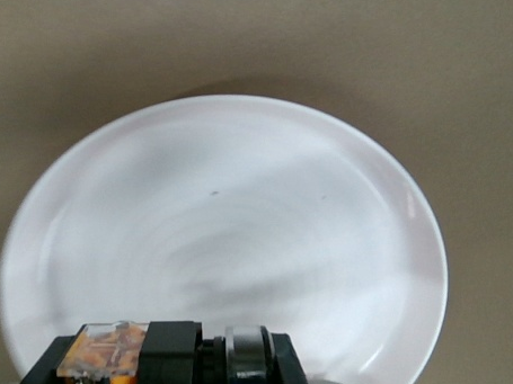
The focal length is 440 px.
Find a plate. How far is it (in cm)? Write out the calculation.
Pixel: (218, 212)
Endpoints: (12, 222), (445, 268)
Size in the image = √((445 − 12)² + (268 − 222)²) = 435 px
Actual size ≈ 17.6 cm
Distance = focal length × actual size ÷ size in the image = 440 × 17.6 ÷ 435 = 17.8 cm
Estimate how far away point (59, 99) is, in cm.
17.2
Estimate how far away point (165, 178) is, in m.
0.18
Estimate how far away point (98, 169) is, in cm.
17.6
